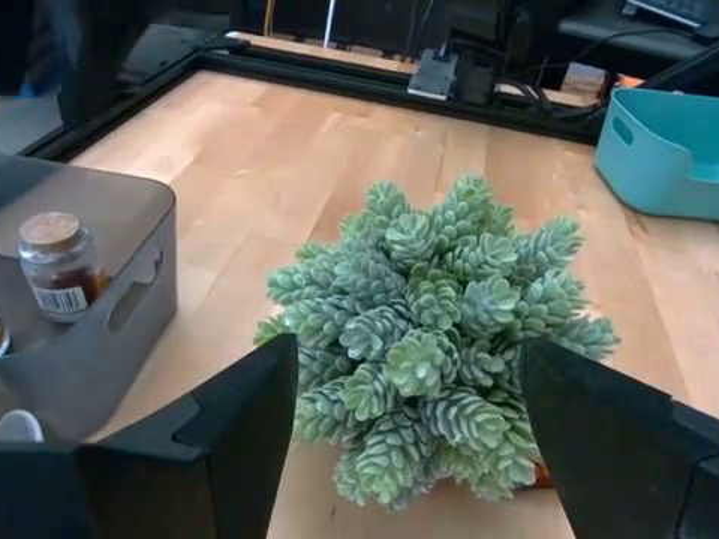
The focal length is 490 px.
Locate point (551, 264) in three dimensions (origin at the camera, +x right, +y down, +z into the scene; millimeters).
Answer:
(74, -2, 187)

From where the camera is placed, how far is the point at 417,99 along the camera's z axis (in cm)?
61.4

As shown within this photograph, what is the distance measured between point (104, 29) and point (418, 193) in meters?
0.307

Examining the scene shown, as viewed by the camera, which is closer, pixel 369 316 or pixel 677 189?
pixel 369 316

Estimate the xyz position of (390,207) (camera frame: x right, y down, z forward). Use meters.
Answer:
(0.013, -0.027, 0.208)

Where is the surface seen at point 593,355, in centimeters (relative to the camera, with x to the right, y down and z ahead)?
(8.9, 3.3, 18.4)

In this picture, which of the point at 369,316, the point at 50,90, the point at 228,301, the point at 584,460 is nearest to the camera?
the point at 584,460

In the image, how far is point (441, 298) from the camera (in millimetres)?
168

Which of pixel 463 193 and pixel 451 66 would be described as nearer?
pixel 463 193

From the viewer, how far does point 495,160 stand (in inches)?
21.30

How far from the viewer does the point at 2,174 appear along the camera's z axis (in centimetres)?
29.1

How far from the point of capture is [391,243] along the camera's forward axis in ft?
0.639

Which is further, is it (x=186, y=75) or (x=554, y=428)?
(x=186, y=75)

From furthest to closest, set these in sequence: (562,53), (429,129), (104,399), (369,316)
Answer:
(562,53)
(429,129)
(104,399)
(369,316)

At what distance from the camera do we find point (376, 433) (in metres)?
0.172

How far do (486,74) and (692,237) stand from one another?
0.293m

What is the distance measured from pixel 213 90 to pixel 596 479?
620mm

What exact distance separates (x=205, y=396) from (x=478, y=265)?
0.129m

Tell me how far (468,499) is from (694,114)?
533 mm

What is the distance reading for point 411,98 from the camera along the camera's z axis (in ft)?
2.013

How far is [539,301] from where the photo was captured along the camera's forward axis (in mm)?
178

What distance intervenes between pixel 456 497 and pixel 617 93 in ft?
1.565

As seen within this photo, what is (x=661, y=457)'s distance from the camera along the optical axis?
6.2 centimetres
